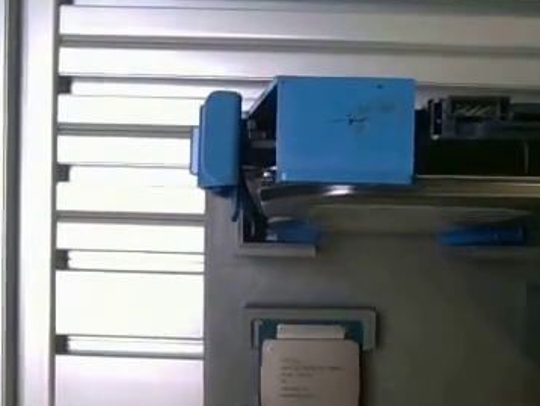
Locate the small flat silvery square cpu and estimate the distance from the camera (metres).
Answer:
[309, 379], 0.248 metres

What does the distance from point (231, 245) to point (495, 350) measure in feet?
0.42

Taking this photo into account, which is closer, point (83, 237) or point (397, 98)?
point (397, 98)

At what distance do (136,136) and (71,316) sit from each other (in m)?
0.09

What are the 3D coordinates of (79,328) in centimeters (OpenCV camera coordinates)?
(-8.9, 5.8, 27.2)

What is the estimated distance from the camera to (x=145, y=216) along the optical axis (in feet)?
0.90

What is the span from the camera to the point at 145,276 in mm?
272

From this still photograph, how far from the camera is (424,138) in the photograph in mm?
119

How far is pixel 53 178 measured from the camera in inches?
10.84

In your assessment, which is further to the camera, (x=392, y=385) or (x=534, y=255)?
(x=392, y=385)

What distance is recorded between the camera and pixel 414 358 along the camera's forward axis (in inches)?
10.25

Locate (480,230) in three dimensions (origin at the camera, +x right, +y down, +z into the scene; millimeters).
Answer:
(88, 12, 248)

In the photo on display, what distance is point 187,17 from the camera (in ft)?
0.91

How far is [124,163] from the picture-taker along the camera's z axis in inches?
10.87

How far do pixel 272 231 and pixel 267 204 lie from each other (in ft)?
0.38

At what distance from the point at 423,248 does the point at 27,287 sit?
7.17 inches

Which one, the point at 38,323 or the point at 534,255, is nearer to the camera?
the point at 534,255

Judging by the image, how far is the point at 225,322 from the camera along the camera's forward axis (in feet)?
0.86
